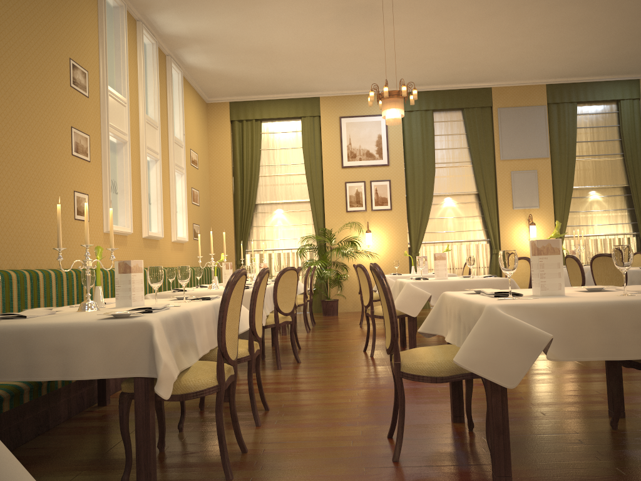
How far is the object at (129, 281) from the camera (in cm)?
331.2
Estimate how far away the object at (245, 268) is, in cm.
570.0
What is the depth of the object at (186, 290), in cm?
549.6
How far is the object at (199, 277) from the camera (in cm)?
626.6
